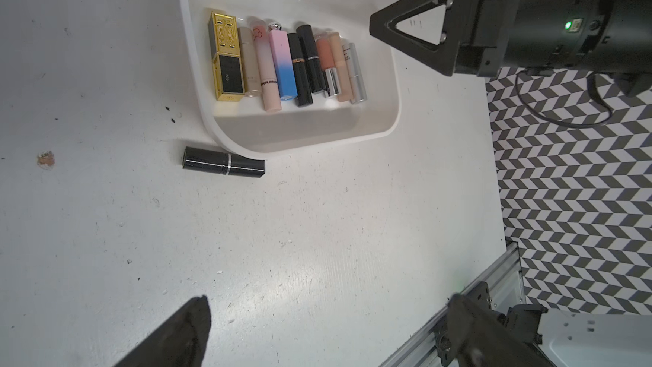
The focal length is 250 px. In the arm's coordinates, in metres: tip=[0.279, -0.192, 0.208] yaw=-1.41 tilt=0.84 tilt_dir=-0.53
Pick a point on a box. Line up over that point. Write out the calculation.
Box: pixel (396, 101)
Going straight down, the gripper lands at: (204, 238)
Gap right in the image ≈ 0.242 m
Gap up in the image ≈ 0.168 m
Image right, in the arm's axes = (cos(yaw), sin(yaw)) = (cos(-1.41), sin(-1.41)) = (0.160, -0.987)
Image up, in the arm's axes = (-sin(yaw), cos(yaw)) = (0.987, 0.160)
Move = gap right * image right + gap up * image up = 0.242 * (0.160, -0.987) + 0.168 * (0.987, 0.160) = (0.205, -0.212) m
Goal = tip + move = (0.279, -0.192) + (0.205, -0.212) = (0.484, -0.404) m
Distance to move = sqrt(0.205^2 + (-0.212)^2) = 0.295 m
Lined up before the move (within 0.02 m)? 0.295 >= 0.02, so no
